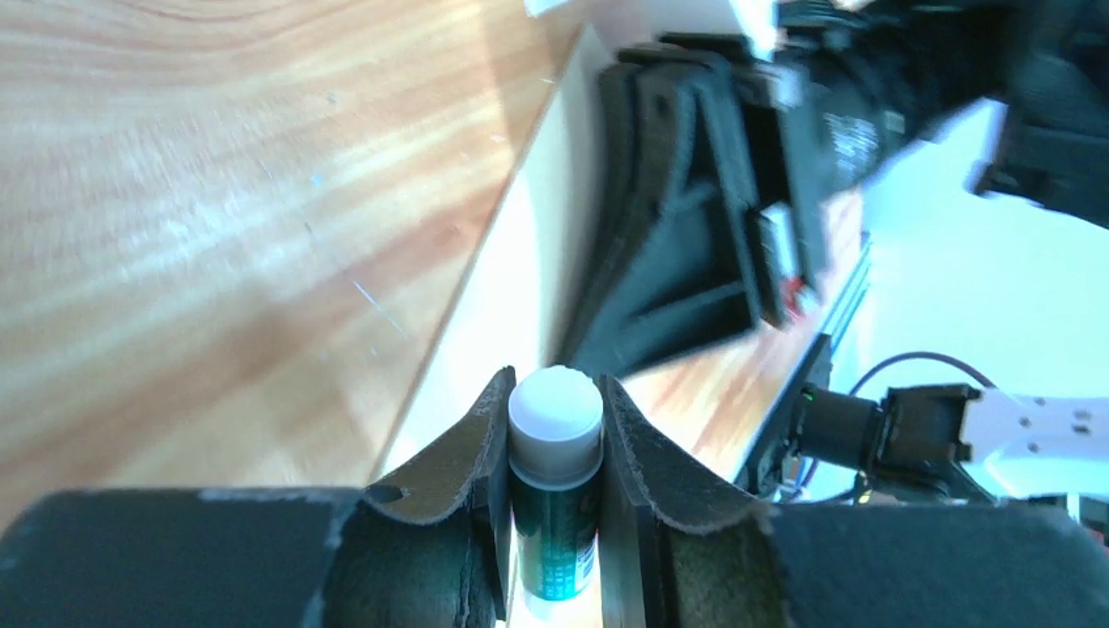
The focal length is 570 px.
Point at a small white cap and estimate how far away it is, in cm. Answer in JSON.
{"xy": [556, 406], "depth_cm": 10.5}
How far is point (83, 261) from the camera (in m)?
0.10
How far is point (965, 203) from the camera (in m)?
0.62
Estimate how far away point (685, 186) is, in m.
0.18
